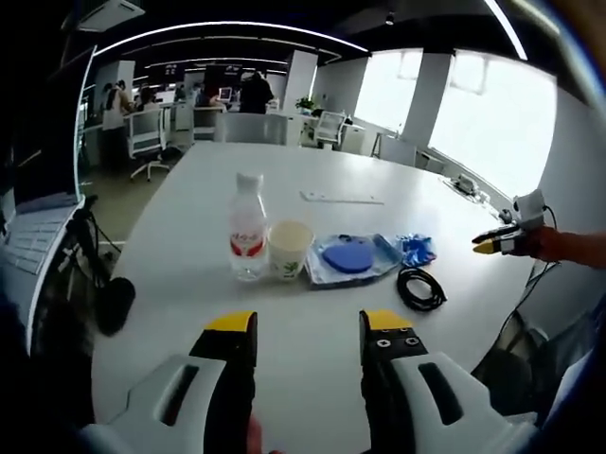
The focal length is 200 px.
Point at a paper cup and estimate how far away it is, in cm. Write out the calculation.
Position in the image: (291, 236)
Edges: (275, 276), (296, 221)
Apparent size = √((296 − 275)² + (276 − 221)²) = 59 px
True size ≈ 9.3 cm
Depth = focal length × true size / apparent size = 200 × 9.3 / 59 = 31.5 cm
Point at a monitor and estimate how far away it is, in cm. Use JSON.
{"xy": [223, 92], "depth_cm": 247.8}
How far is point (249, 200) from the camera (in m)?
0.230
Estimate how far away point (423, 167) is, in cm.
212.7
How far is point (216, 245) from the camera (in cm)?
34.8
